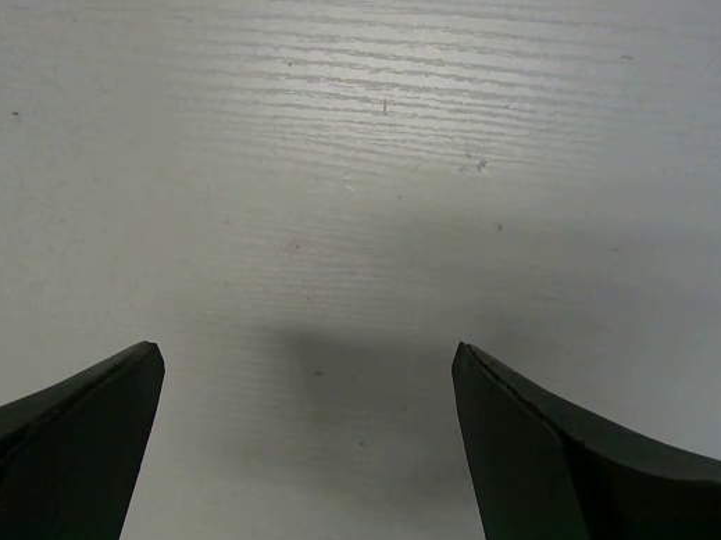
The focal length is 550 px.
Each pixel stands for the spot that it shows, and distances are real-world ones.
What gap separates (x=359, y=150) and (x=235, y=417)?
12.2 cm

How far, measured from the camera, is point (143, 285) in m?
0.223

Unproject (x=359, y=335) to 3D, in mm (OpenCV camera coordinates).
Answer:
(-1, 26, 216)

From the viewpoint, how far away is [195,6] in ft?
0.661

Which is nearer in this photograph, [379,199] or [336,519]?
[379,199]

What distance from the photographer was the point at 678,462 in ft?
0.242

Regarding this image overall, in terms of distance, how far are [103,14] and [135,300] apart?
0.113 meters

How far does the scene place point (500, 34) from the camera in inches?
7.52

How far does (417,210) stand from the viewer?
0.205 metres

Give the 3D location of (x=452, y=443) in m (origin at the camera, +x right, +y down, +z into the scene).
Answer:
(0.037, 0.070, 0.219)

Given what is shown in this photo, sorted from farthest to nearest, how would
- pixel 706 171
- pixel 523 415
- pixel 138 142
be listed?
pixel 138 142 → pixel 706 171 → pixel 523 415

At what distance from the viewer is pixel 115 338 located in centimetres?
23.0

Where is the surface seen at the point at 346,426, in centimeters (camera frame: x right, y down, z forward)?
(-0.6, 6.5, 22.3)

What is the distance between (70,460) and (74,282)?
0.506 ft

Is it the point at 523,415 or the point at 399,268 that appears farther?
the point at 399,268

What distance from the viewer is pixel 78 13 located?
207 mm

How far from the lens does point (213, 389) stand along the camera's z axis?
8.97 inches

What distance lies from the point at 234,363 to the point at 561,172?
0.480 feet

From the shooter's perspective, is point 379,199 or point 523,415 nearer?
point 523,415

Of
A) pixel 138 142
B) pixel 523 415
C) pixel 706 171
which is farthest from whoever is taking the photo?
pixel 138 142

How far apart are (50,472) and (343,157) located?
14.8 centimetres

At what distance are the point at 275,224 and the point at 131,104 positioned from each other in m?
0.074

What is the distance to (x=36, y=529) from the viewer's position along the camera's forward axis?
0.082 m
